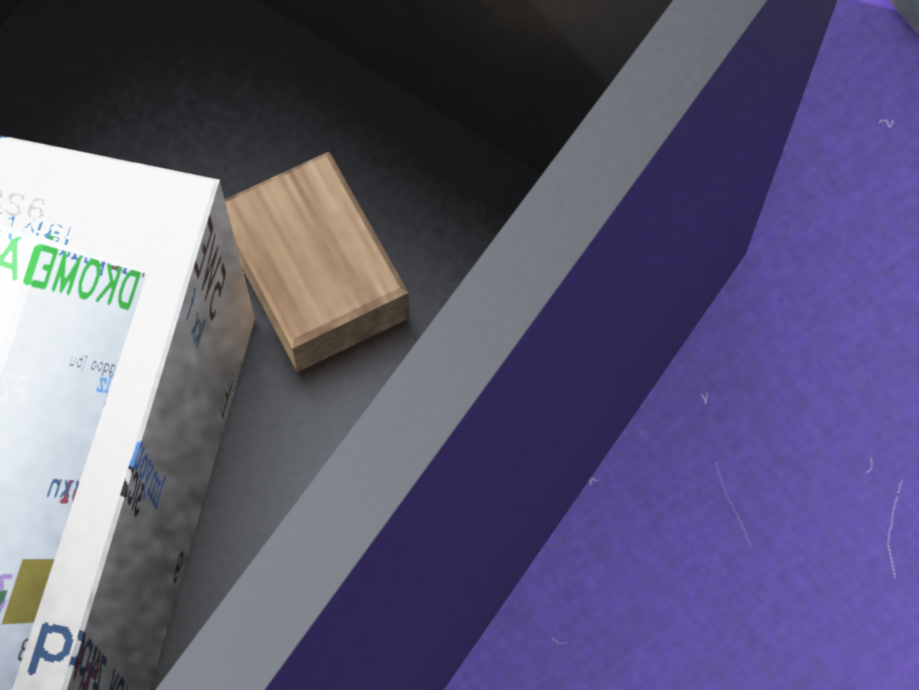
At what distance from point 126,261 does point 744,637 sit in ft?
0.531

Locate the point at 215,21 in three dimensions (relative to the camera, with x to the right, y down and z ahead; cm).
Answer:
(-6.2, -8.2, 46.8)

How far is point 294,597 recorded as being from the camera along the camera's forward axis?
0.243 meters

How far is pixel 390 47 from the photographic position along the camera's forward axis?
1.464ft

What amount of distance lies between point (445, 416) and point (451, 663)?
15.3 cm

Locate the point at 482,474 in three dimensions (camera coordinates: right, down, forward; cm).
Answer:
(0.4, 2.1, 29.2)

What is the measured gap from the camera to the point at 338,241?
42.6 centimetres

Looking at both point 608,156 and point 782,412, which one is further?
point 782,412

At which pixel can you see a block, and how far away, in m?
(315,261), 0.424 m

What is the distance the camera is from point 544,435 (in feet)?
1.073

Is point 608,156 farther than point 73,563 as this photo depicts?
No

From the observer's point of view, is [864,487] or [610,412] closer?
[610,412]

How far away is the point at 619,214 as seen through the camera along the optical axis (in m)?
0.269

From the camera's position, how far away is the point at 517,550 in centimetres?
38.4

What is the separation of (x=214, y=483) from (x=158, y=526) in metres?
0.044

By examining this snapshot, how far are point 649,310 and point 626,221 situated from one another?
7.8 cm

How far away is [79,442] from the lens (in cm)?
26.9

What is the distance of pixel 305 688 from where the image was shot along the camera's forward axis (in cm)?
26.3
